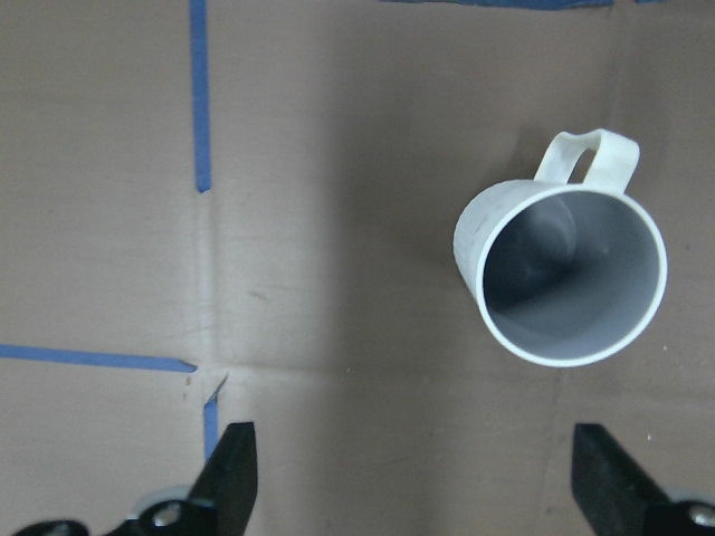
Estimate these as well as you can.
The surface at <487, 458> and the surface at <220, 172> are 26 cm apart.
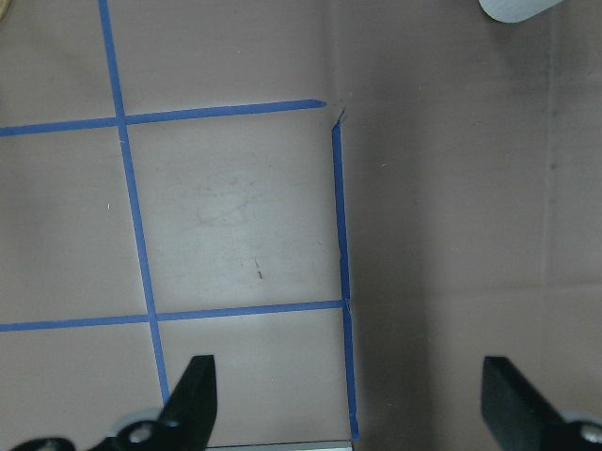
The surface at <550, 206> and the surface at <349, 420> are 36 cm apart.
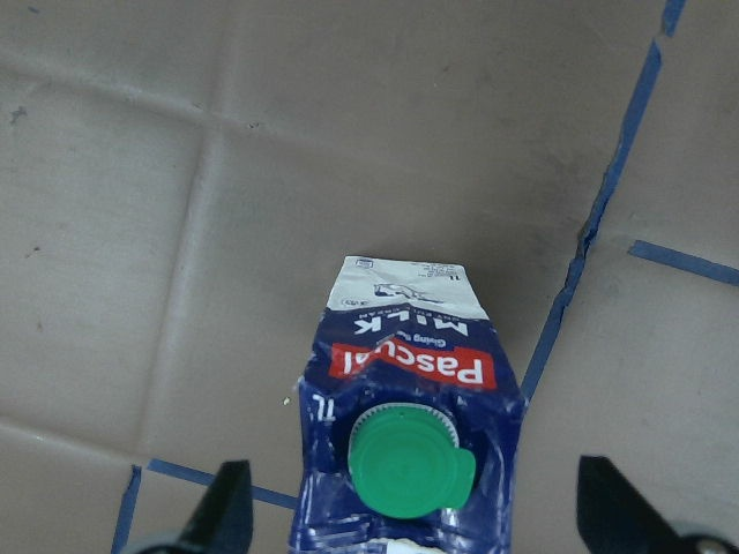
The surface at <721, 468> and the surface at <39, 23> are 52 cm apart.
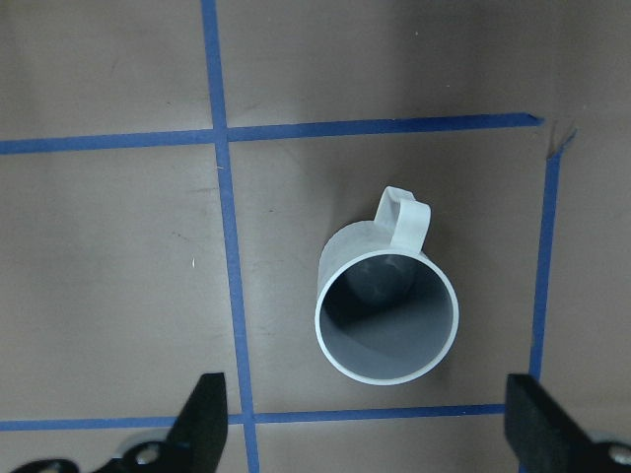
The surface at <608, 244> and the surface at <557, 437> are 29 cm apart.
